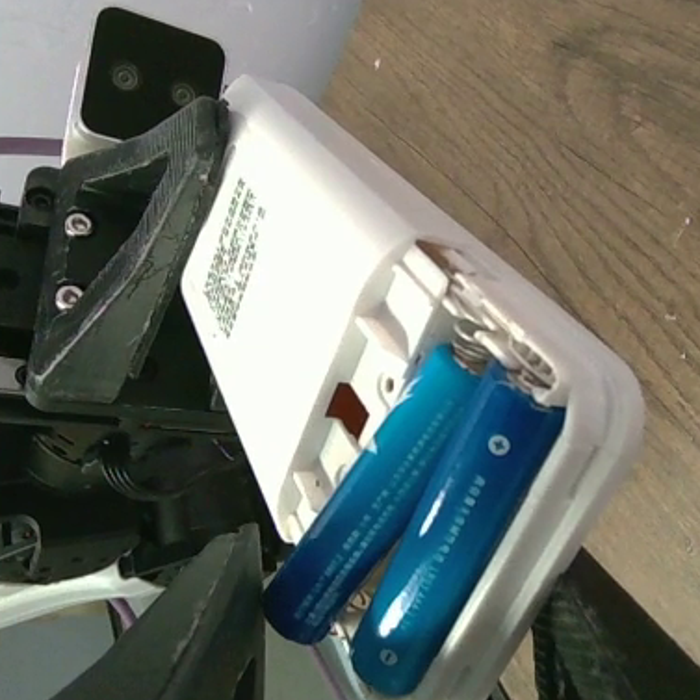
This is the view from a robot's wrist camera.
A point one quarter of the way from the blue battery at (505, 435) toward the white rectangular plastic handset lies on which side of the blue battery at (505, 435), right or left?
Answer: left
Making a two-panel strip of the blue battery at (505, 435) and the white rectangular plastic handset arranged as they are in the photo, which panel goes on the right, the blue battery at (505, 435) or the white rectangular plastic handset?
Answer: the blue battery
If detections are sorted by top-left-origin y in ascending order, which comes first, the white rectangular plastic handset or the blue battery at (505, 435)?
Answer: the white rectangular plastic handset
